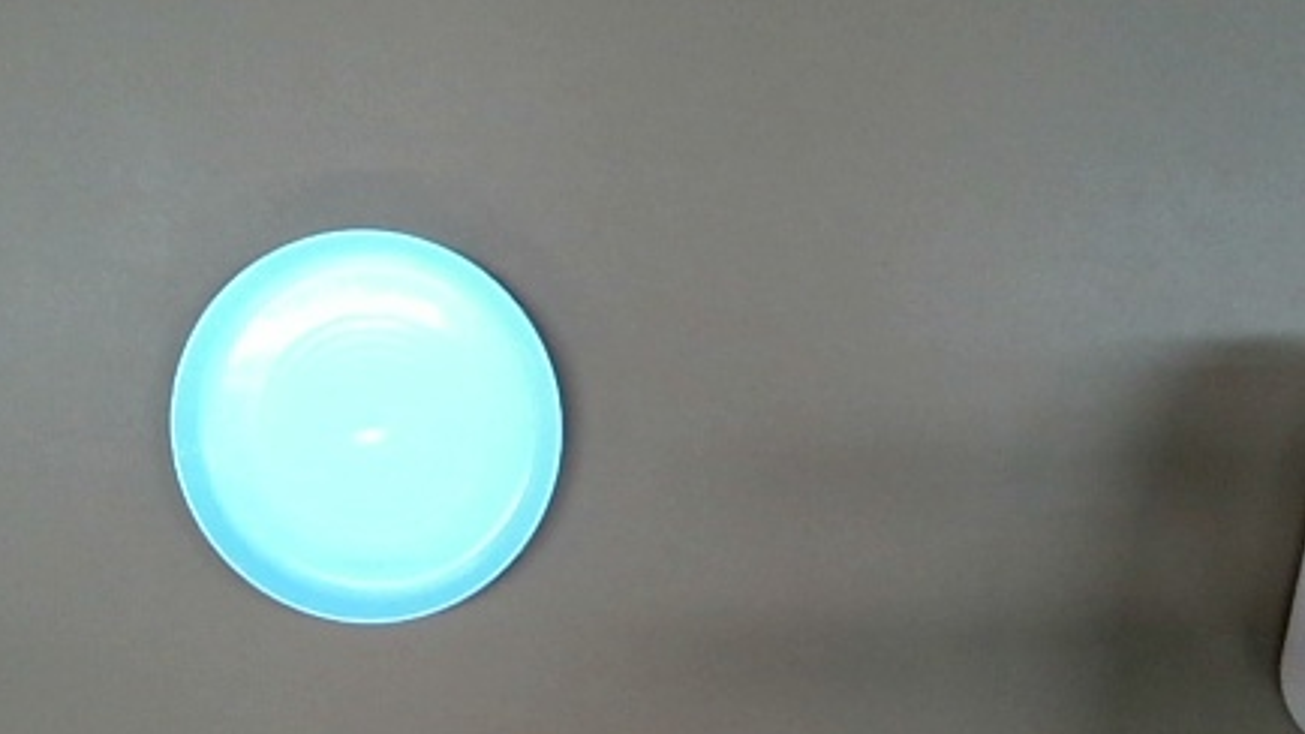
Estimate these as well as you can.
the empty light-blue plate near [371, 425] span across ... 18.9 cm.
